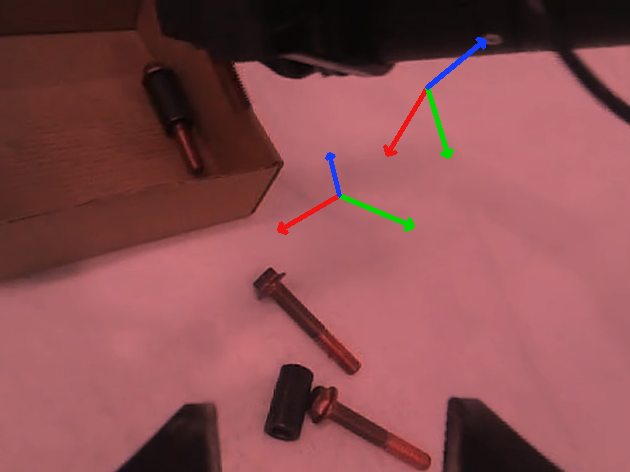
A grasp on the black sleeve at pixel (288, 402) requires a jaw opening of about 1.7 centimetres.
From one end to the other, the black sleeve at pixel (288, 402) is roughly 3.6 centimetres.
